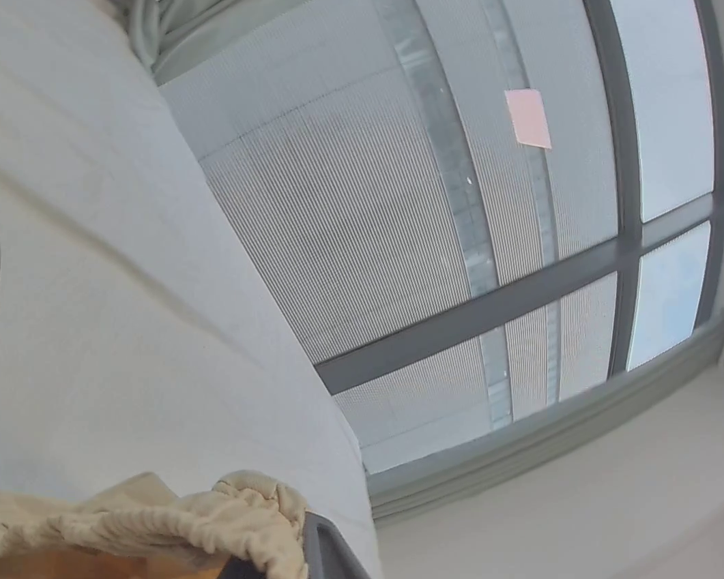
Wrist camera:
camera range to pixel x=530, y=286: 5.1 ft
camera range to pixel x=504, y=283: 5.2 ft
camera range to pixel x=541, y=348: 5.6 ft
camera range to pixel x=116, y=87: 1.9 ft
